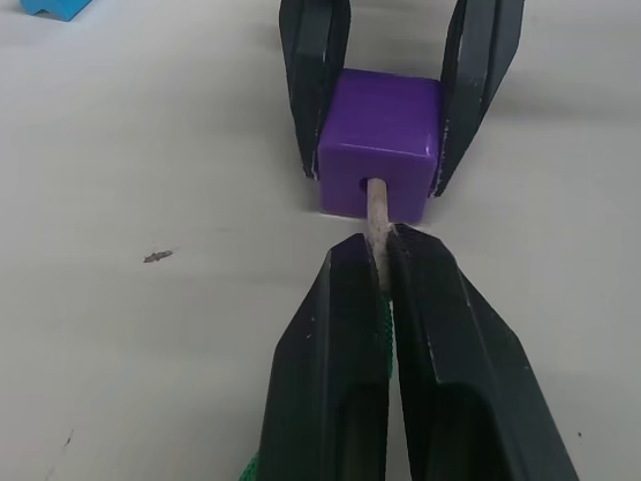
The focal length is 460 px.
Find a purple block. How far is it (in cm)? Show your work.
Pixel: (383, 155)
Edges: (320, 139), (438, 153)
Span in the image = sqrt((438 - 320)^2 + (153 - 139)^2) = 119 px
True span: about 2.9 cm
Distance = focal length * true span / span in the image = 460 * 2.9 / 119 = 11.2 cm
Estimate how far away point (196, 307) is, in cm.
11.3
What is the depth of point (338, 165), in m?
0.114
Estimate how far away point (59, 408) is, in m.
0.100
